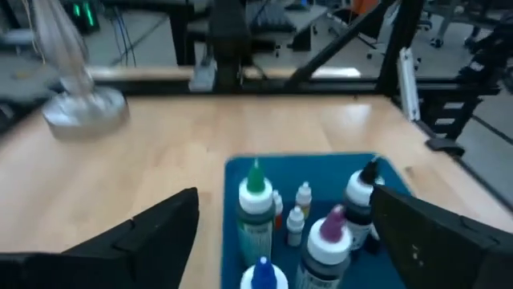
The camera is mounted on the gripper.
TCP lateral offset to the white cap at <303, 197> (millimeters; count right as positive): +35
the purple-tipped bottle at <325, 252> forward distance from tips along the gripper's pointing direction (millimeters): 35
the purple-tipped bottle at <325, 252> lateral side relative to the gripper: right
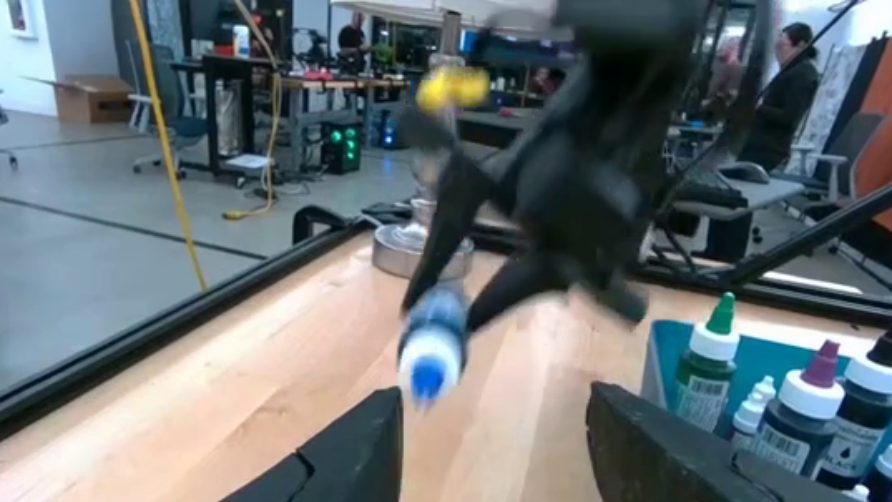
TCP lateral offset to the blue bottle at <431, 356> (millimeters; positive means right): -15
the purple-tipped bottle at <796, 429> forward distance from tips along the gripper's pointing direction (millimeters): 151
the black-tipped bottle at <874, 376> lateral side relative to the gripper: right
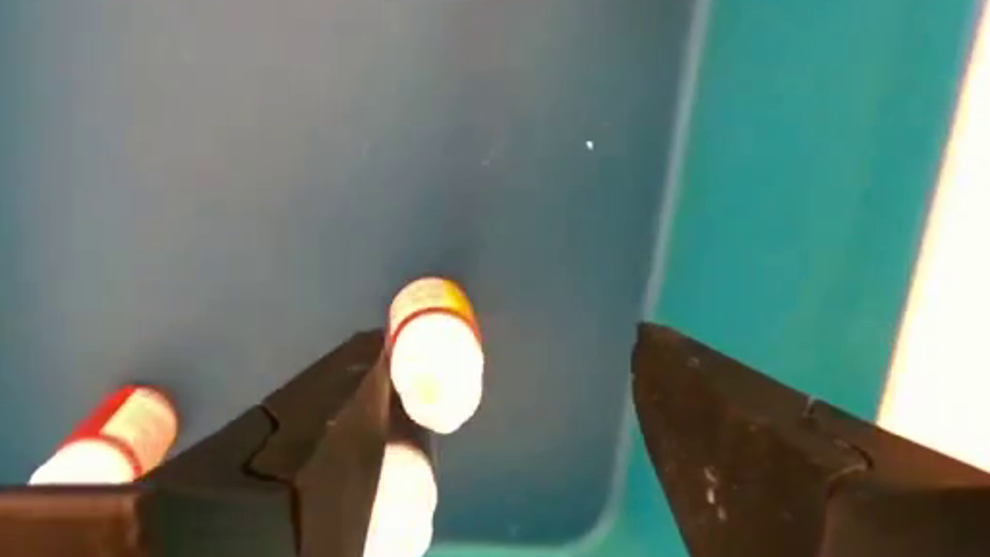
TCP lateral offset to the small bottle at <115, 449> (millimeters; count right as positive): -78
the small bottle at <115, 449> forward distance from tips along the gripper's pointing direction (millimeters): 7
